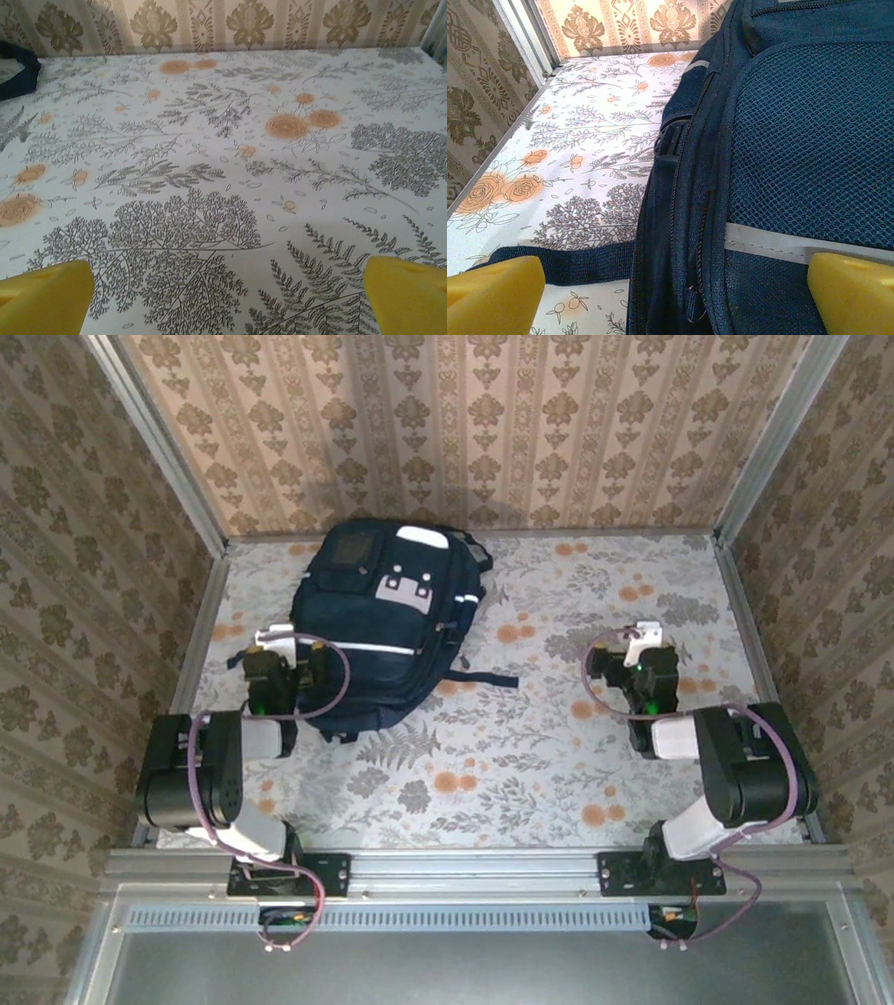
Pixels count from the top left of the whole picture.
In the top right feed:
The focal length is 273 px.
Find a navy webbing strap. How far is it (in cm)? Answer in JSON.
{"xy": [566, 262], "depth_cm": 18.2}
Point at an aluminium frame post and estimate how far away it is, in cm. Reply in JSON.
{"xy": [535, 31], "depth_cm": 40.1}
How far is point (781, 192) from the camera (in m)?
0.091
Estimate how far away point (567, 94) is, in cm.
34.1
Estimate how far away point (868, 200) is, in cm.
8.6
